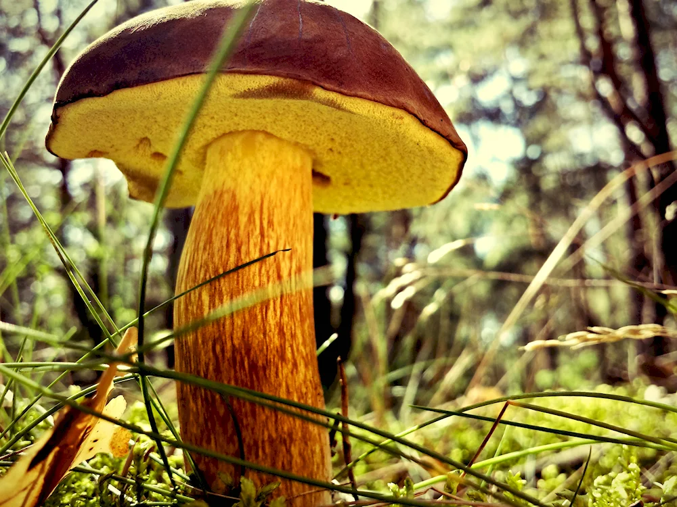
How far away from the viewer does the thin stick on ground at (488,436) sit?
around 11.8 centimetres
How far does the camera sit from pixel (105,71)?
around 13.7 centimetres
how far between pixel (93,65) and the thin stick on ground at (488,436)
around 12.8 centimetres
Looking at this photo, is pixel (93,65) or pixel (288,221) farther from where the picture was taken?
pixel (288,221)
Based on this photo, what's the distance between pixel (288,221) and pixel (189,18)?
around 6.2 centimetres
